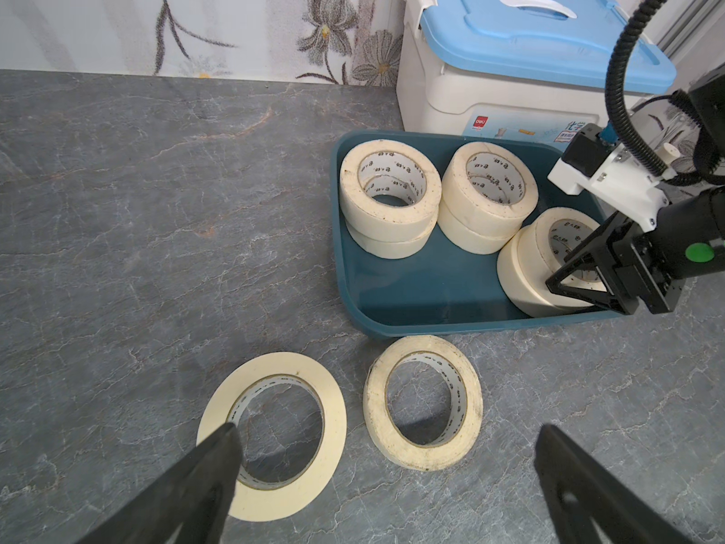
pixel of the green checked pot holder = no green checked pot holder visible
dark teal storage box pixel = (436,282)
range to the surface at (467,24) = 316 millimeters
